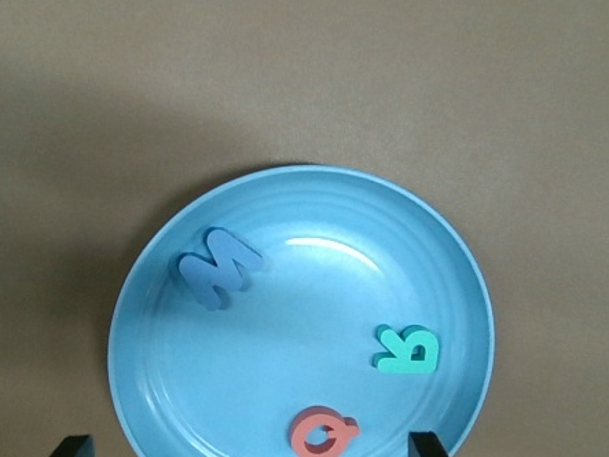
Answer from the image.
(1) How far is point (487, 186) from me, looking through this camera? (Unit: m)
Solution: Somewhere near 0.294 m.
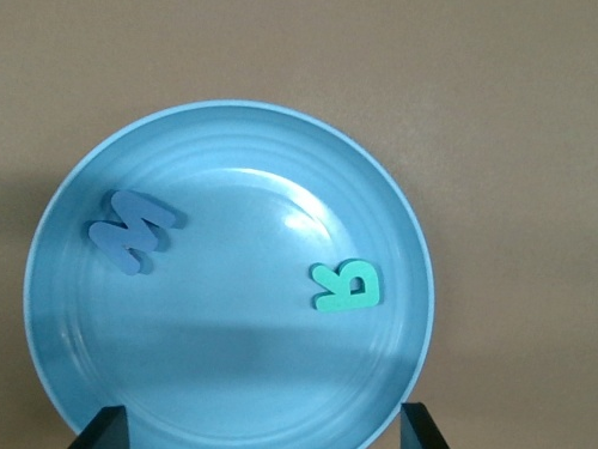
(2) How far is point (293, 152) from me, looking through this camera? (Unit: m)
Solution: Somewhere near 0.232 m.
